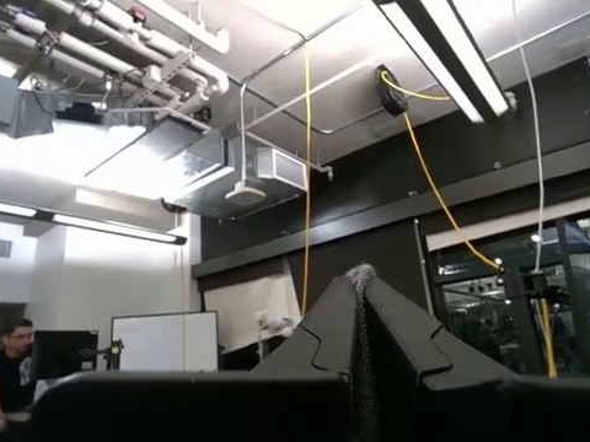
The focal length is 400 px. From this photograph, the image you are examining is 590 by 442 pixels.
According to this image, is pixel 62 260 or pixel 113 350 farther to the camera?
pixel 62 260

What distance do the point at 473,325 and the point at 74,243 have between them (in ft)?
13.816

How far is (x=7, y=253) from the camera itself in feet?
13.351

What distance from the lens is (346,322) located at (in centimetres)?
7.4

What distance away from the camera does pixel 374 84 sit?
3.133m

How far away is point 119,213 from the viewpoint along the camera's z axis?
14.541 ft

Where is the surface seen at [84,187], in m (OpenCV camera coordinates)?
(-2.147, -0.343, 4.126)

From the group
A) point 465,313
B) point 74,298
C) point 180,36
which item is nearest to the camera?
point 180,36

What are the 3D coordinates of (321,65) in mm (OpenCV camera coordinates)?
(196, -1135, 2905)

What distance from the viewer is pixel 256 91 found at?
3.155 m

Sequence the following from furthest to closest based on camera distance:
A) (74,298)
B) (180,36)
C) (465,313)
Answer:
(74,298)
(465,313)
(180,36)

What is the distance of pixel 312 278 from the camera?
14.174ft

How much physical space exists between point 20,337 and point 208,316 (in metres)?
2.444

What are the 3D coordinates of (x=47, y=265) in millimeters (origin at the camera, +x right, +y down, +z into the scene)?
(-2625, 478, 4288)

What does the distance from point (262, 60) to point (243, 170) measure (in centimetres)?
86.5

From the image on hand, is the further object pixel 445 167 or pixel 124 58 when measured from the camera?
pixel 445 167

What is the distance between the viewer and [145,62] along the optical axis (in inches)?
96.45

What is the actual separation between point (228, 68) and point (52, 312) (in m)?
3.193

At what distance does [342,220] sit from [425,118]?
129.9 cm

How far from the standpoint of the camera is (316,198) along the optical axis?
447.4cm

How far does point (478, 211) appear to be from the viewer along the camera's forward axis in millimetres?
3331

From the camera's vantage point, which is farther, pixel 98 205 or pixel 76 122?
pixel 98 205

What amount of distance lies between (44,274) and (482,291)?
432.2 cm
